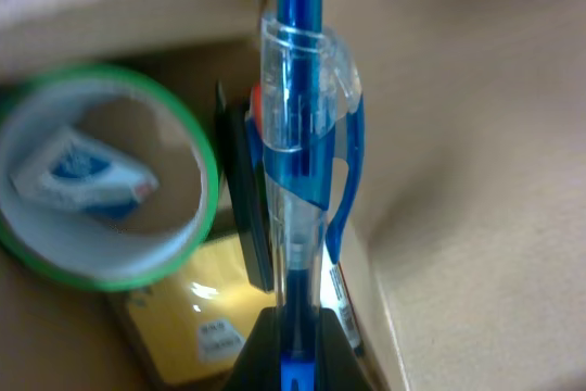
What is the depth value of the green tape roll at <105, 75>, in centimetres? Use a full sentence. The z-distance from the camera to the green tape roll at <105, 75> is 12.9 centimetres.
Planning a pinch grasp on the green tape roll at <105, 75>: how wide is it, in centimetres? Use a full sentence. The real-world width of the green tape roll at <105, 75> is close to 8.8 centimetres.
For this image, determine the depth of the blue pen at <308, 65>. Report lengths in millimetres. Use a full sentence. Looking through the camera, the blue pen at <308, 65> is about 64 millimetres away.
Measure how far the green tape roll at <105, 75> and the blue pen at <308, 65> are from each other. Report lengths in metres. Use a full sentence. The green tape roll at <105, 75> and the blue pen at <308, 65> sit about 0.100 metres from each other.
